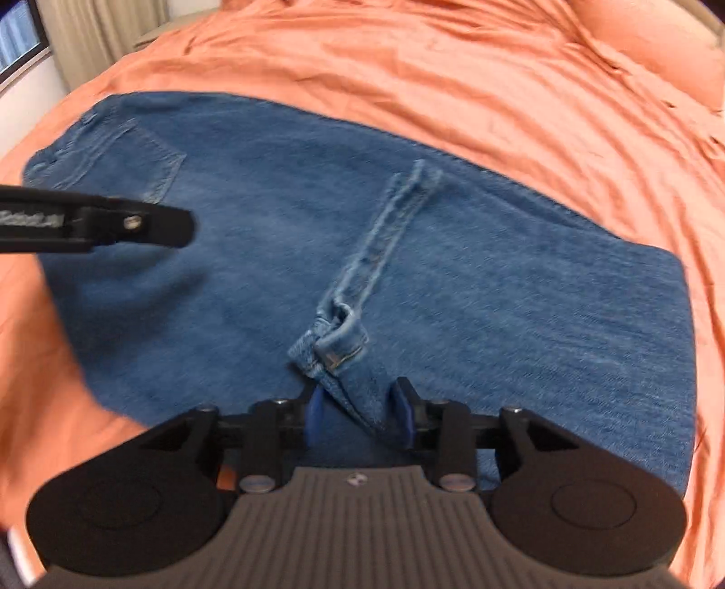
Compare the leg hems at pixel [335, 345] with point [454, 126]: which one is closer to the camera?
leg hems at pixel [335, 345]
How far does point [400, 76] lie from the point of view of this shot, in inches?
12
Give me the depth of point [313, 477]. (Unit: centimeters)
6
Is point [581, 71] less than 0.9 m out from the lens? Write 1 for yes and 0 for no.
1
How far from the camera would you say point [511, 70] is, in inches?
14
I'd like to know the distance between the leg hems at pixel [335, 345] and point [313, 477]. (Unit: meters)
0.08
